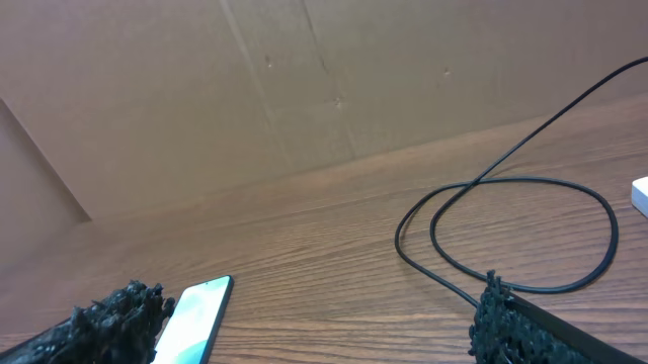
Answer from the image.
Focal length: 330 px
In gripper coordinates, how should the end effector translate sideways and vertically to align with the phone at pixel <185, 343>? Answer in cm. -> The alignment correction needed for the phone at pixel <185, 343> in the gripper's own frame is 15.1 cm left and 24.4 cm down.
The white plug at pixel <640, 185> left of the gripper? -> no
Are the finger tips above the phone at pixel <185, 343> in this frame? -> Yes.
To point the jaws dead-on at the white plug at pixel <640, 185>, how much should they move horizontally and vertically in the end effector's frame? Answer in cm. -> Move the gripper 29.0 cm right and 5.7 cm down.
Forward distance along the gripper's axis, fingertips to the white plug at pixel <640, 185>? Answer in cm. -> 19.9 cm.
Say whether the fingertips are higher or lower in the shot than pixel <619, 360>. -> In the shot, the fingertips appear higher than pixel <619, 360>.
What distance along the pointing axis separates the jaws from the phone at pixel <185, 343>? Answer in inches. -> About 7.2 in.
